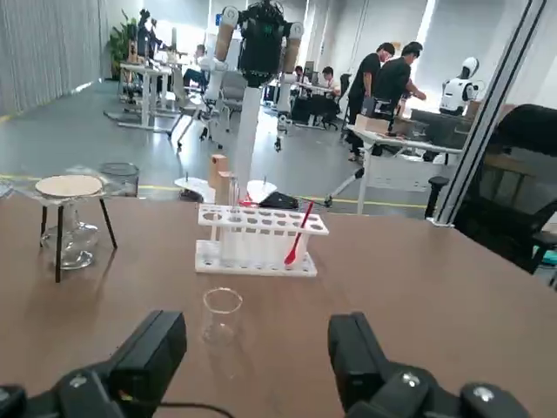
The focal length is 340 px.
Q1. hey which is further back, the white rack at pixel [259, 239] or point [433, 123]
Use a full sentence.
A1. Of the white rack at pixel [259, 239] and point [433, 123], the one with the larger depth is point [433, 123].

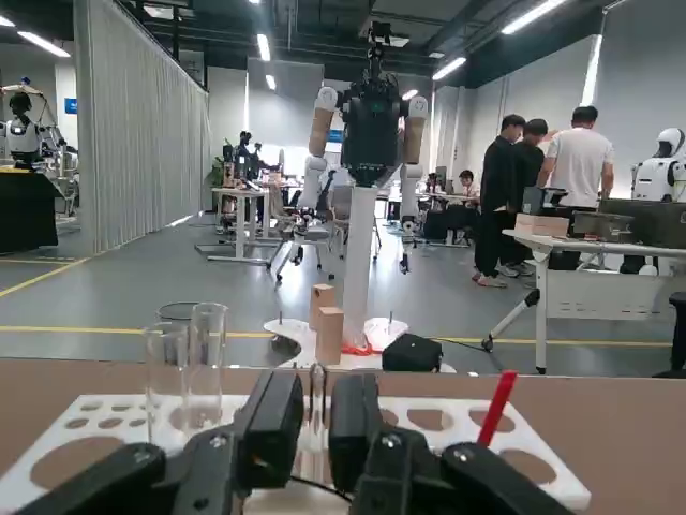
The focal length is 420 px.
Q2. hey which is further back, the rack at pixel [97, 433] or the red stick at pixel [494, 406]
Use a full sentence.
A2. Of the rack at pixel [97, 433] and the red stick at pixel [494, 406], the one with the larger depth is the rack.

